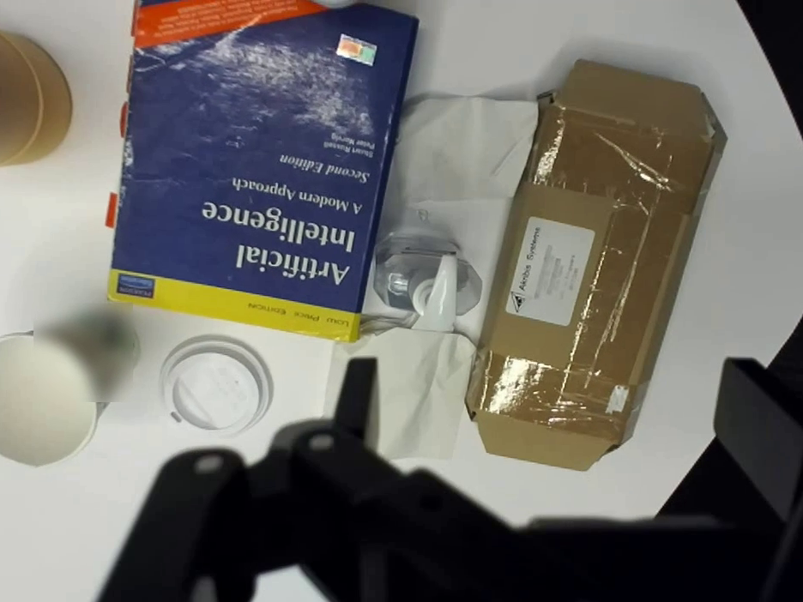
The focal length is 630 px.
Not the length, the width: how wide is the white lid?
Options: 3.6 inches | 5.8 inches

3.6 inches

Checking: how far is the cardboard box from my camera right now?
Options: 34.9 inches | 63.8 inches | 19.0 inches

19.0 inches

